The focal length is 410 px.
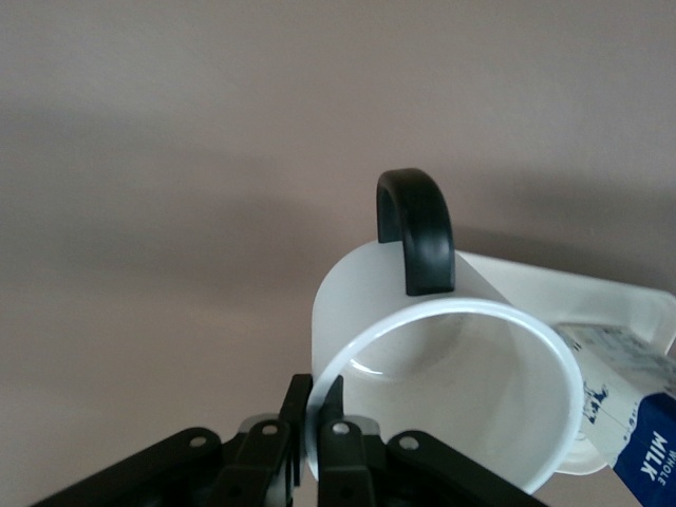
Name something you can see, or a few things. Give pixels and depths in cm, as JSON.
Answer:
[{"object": "cup wall", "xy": [314, 407], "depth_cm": 13.6}, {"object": "black loop handle", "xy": [417, 226], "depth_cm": 12.6}]

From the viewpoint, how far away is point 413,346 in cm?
21.5

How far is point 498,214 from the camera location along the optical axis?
1.208 ft

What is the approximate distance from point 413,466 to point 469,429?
0.088 m

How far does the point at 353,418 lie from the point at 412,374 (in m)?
0.096

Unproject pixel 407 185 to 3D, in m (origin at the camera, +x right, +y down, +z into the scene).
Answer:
(0.022, -0.024, 0.134)

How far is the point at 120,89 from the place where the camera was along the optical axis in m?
0.327

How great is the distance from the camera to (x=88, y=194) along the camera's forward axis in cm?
35.2

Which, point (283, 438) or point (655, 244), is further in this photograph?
point (655, 244)

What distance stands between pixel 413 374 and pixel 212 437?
0.420 feet

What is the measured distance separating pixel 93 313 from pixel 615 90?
19.84 inches

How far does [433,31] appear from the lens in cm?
32.1

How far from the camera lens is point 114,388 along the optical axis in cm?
41.0

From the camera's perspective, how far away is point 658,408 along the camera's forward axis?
0.279 m

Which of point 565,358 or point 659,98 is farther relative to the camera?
point 659,98

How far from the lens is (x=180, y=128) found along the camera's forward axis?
1.107ft

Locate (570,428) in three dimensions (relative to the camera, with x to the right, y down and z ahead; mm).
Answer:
(79, 59, 140)

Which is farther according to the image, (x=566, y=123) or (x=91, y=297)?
(x=91, y=297)
